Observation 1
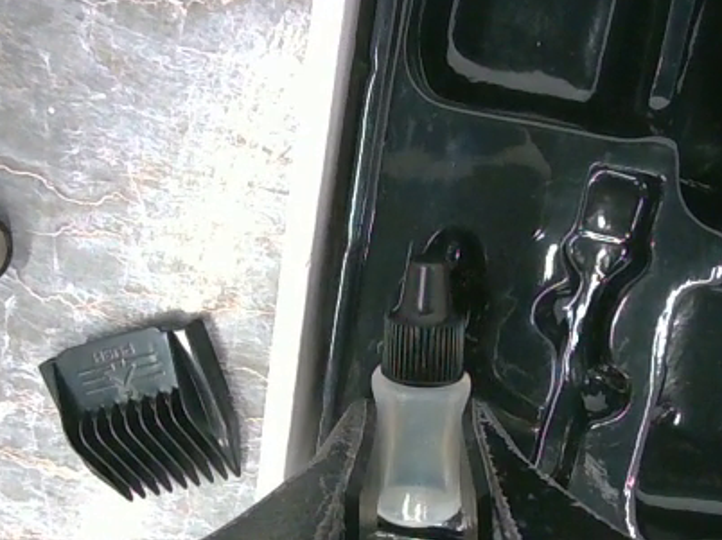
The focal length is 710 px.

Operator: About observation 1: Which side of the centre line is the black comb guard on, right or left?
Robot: left
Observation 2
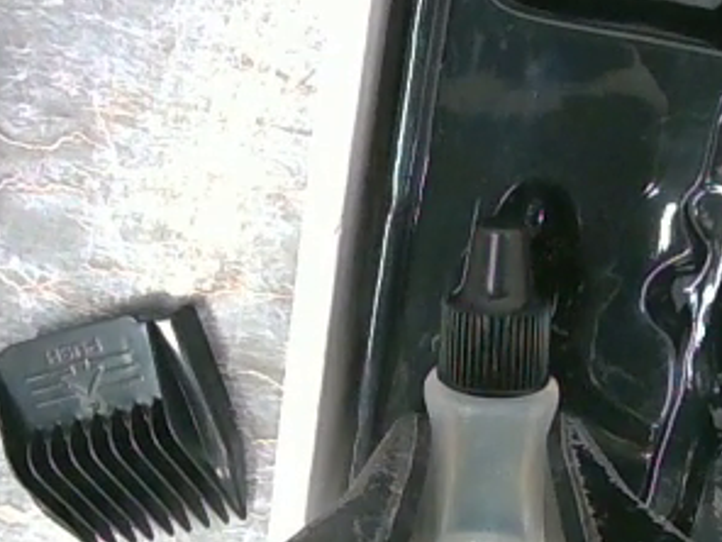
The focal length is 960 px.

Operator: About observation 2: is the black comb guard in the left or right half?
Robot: left
